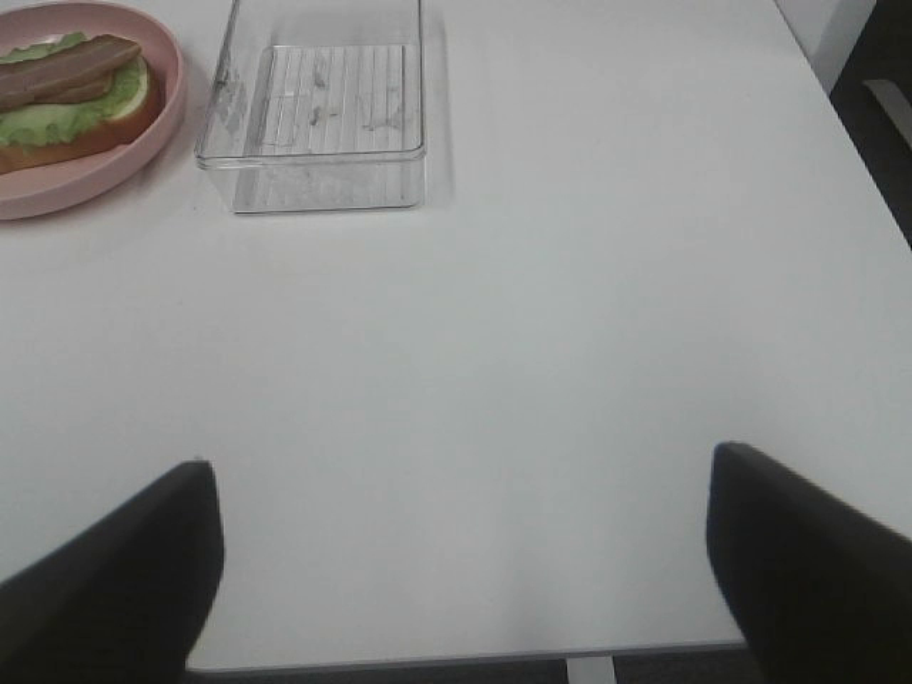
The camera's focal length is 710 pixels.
**Q: lateral offset of the bread slice seen at (x=134, y=117) from the end effector's fingertips. Give it in meters. Reply in plain English.**
The sideways correction needed to align the end effector with the bread slice seen at (x=134, y=117) is 0.203 m left.

**Up or down, in the image from the gripper's camera, to point the fingers at the bread slice seen at (x=134, y=117)? Reply in plain English.**
For pointing at the bread slice seen at (x=134, y=117), the required shift in the wrist image is up.

